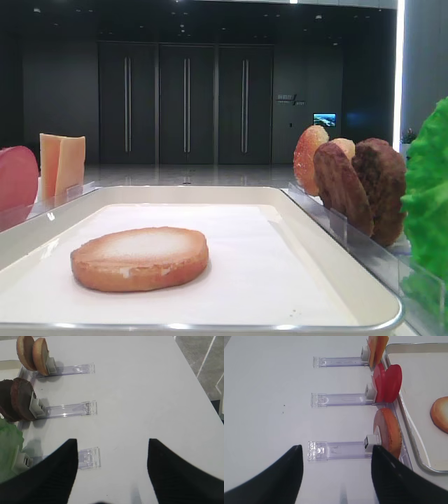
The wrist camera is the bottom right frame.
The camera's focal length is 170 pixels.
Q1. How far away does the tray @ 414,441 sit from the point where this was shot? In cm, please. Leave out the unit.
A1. 33.3

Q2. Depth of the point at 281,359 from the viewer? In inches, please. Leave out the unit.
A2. 19.3

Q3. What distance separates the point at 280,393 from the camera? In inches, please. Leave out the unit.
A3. 16.4

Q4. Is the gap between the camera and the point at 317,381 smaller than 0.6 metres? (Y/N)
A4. Y.

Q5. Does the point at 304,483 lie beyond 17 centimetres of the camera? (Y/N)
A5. Y.

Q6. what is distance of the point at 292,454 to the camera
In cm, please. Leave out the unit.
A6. 10.0

